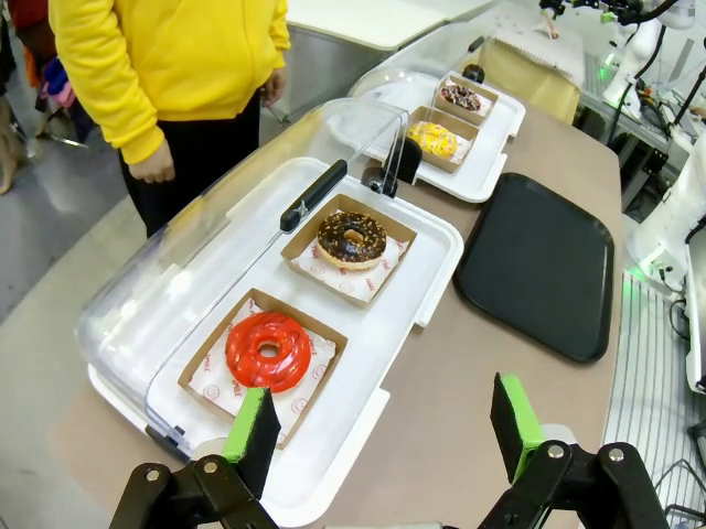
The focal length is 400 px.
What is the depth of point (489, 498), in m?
0.375
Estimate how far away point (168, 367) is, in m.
0.403
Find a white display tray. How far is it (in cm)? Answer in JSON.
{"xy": [307, 471], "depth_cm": 36.6}
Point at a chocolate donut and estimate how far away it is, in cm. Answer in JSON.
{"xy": [351, 239], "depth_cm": 52.4}
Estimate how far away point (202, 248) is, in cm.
29.8
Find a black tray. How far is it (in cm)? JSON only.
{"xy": [535, 269], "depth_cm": 58.6}
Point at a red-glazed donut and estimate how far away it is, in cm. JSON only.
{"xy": [280, 371], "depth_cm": 39.3}
